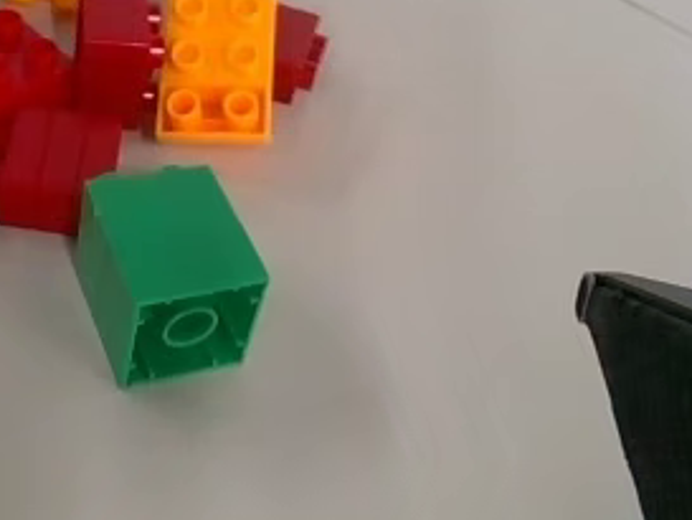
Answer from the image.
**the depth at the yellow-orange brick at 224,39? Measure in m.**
0.287 m or so.

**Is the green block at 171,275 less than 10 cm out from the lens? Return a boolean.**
false

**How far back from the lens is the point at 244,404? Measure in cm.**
About 23.4 cm.

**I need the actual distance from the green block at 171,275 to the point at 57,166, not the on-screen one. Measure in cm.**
approx 5.4 cm

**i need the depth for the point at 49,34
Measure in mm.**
Maybe 307 mm.

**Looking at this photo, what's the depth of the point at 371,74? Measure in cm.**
It's roughly 33.7 cm from the lens.

